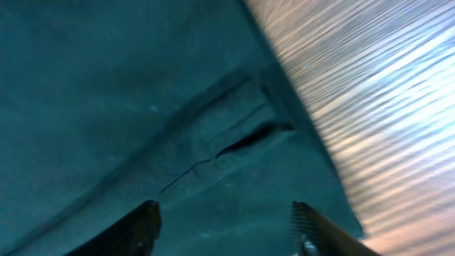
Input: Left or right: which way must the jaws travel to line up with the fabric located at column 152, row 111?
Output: Should be left.
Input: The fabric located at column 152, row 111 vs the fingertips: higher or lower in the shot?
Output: The fabric located at column 152, row 111 is higher in the shot.
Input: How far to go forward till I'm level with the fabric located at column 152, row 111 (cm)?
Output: I'd say 7.3 cm.
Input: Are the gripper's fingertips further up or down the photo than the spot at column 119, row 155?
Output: In the photo, the gripper's fingertips appear further down.
